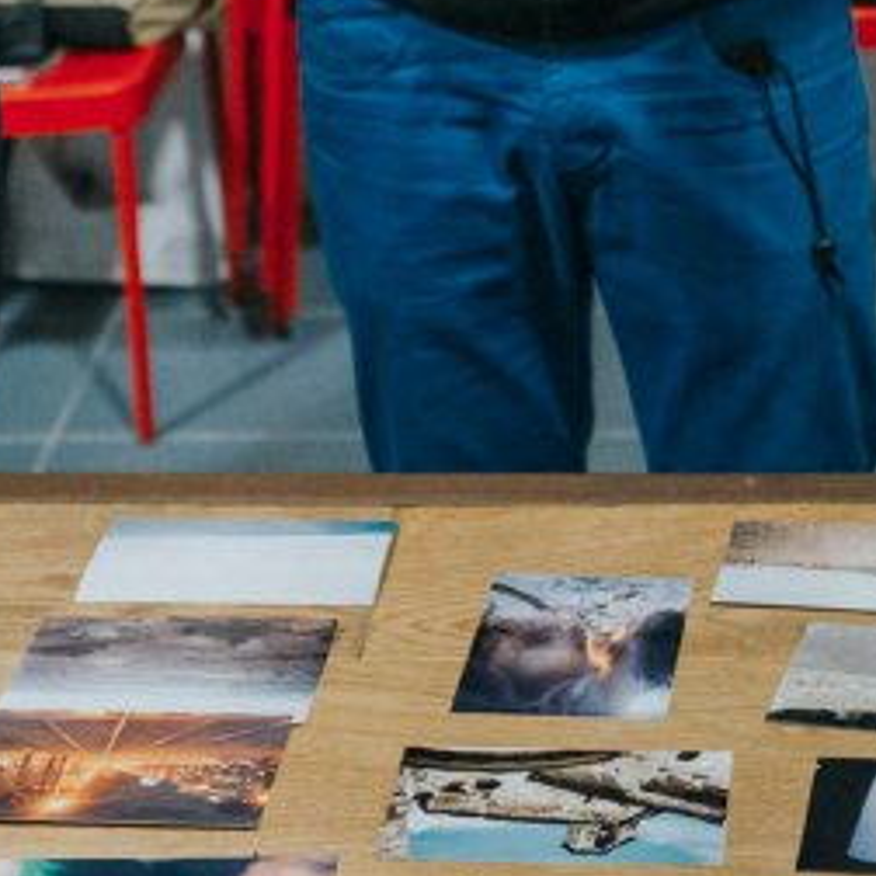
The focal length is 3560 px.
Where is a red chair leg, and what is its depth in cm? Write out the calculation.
Pixel: (133, 283)
Endpoints: (119, 133), (147, 443)
Span in pixels = √((147 - 119)² + (443 - 133)²) = 311 px
Actual span ≈ 35.0 cm
Distance from the camera = focal length × actual span / span in pixels = 3560 × 35.0 / 311 = 400.6 cm
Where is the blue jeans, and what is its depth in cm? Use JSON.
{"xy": [613, 210], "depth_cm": 269.8}
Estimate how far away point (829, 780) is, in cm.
222.7
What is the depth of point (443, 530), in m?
2.43
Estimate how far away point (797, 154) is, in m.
2.71
